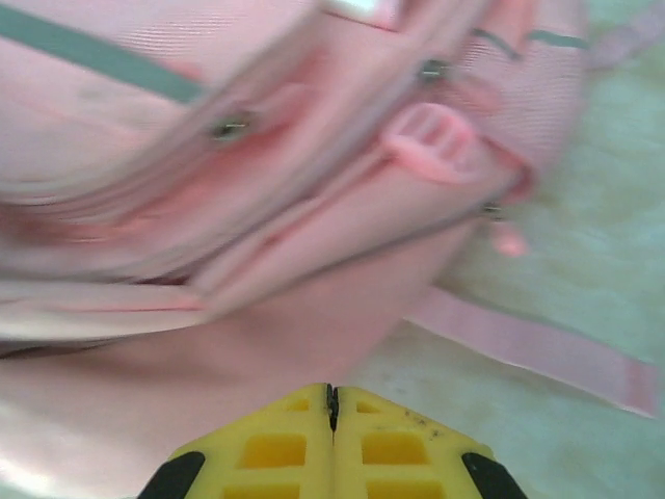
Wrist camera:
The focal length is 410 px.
Pixel (311, 151) is at a depth of 5.3 inches.
Pixel (440, 393) sits 8.9 inches from the camera.
Relative to the camera, pixel (270, 440) sits at a depth of 2.8 inches.
Relative to the camera, pixel (617, 331) sits at a depth of 8.8 inches.
